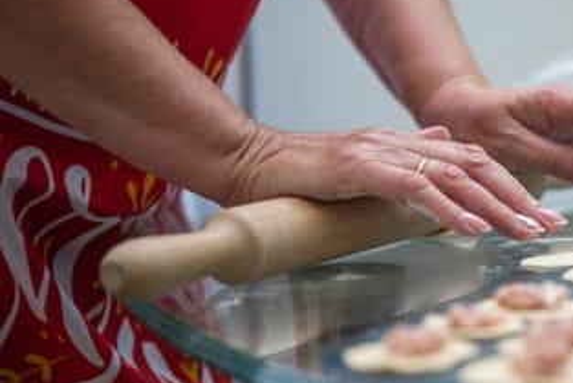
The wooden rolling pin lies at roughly 1002 millimeters from the camera.
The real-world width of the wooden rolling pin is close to 41 millimeters.
